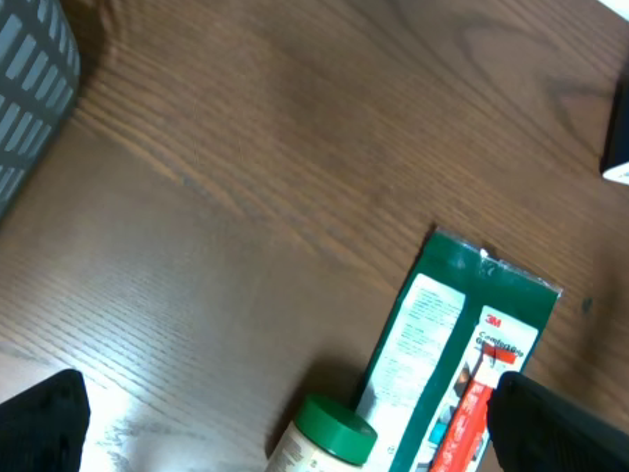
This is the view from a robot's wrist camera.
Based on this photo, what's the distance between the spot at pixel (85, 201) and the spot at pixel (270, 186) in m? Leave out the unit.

0.155

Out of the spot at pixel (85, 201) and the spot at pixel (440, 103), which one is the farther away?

spot at pixel (440, 103)

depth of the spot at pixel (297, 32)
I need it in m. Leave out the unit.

0.398

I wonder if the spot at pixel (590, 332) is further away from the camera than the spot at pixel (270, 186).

Yes.

